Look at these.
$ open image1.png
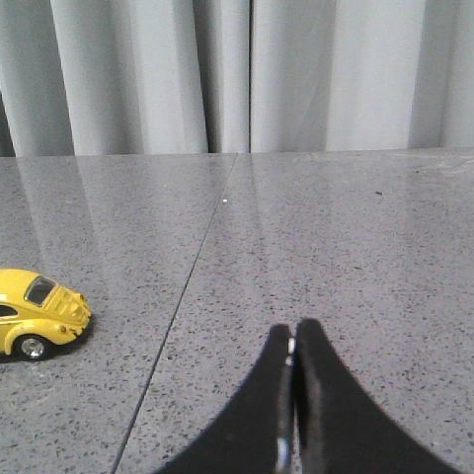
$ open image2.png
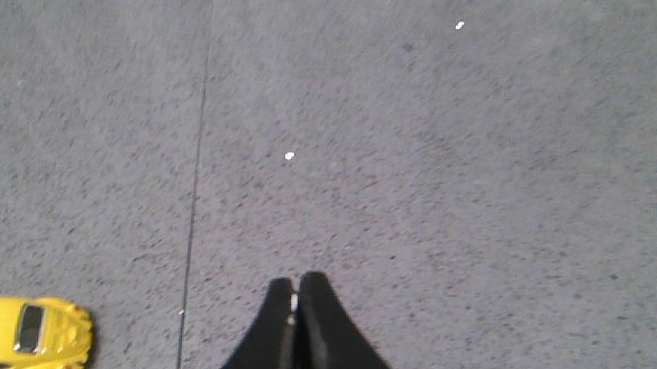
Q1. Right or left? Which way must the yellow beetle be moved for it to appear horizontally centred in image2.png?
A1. right

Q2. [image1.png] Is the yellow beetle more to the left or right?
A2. left

